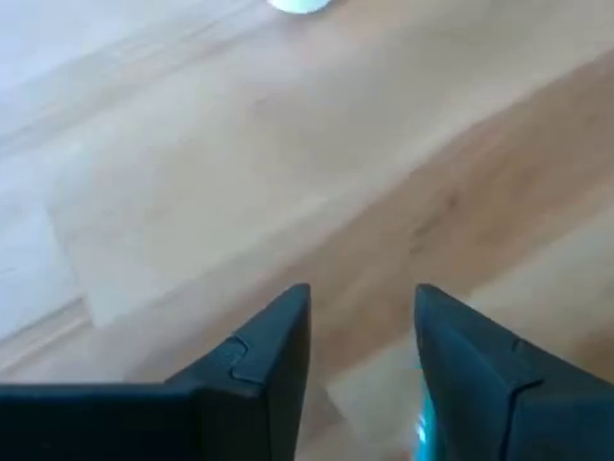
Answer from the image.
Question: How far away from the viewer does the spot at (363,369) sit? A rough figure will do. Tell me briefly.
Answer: Around 112 mm.

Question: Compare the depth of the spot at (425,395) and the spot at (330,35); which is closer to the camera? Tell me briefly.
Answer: The spot at (425,395).

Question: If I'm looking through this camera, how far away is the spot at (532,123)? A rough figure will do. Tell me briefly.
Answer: 130 mm or so.

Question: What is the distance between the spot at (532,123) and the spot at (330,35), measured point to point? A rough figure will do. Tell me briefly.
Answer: About 74 mm apart.

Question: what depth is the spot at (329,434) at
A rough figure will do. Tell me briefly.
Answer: Looks like 108 mm.

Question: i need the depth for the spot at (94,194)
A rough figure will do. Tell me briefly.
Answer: Depth: 128 mm.

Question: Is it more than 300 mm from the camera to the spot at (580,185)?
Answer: no

